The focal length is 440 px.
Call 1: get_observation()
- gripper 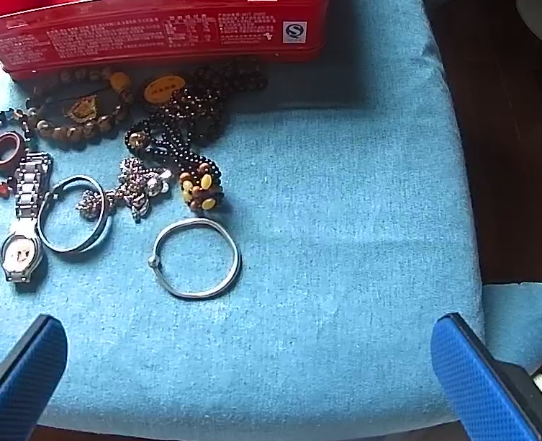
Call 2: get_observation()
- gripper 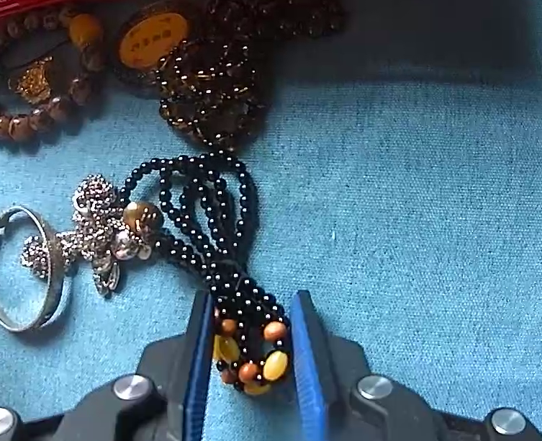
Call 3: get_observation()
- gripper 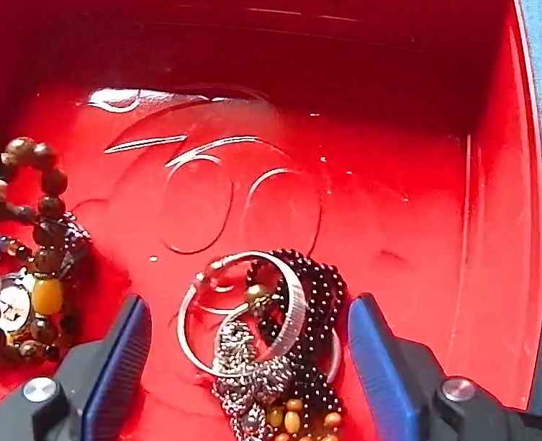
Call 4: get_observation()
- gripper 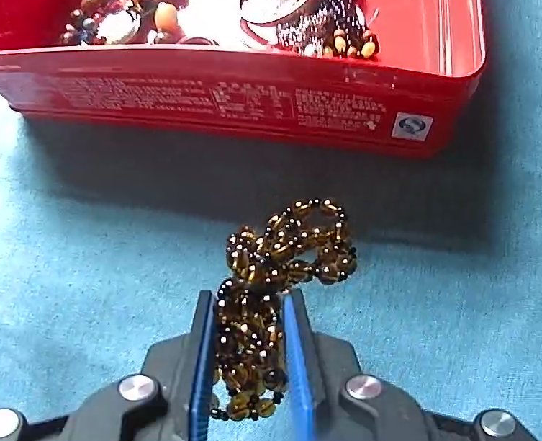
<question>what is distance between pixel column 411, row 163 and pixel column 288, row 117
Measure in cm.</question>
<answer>6.1 cm.</answer>
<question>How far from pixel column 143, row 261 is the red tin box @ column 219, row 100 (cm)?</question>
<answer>8.2 cm.</answer>
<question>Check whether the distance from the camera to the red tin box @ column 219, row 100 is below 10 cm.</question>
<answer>No.</answer>
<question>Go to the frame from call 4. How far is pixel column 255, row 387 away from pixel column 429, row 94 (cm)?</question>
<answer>11.3 cm.</answer>
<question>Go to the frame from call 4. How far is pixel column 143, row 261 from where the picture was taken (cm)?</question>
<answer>20.1 cm.</answer>
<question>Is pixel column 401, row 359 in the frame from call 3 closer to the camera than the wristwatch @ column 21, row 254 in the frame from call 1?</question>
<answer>Yes.</answer>
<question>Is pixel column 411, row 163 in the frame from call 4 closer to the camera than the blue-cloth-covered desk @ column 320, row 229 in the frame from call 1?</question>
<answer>Yes.</answer>
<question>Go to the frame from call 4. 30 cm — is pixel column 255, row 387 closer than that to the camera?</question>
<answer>Yes.</answer>
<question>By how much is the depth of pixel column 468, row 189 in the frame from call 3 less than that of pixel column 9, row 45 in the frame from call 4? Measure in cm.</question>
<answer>3.3 cm.</answer>
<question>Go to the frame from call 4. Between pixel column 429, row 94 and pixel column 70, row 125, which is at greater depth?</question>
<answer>Pixel column 70, row 125.</answer>
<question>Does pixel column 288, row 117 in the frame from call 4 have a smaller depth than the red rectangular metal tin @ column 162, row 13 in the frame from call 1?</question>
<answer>Yes.</answer>
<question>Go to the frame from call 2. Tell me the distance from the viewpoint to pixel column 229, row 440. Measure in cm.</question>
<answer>12.9 cm.</answer>
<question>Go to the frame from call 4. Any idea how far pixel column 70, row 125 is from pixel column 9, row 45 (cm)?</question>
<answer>6.5 cm.</answer>
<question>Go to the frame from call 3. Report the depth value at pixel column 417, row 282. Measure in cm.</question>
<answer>17.2 cm.</answer>
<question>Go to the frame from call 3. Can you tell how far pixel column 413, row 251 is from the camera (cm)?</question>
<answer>17.6 cm.</answer>
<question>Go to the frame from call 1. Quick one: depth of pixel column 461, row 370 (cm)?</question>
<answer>9.4 cm.</answer>
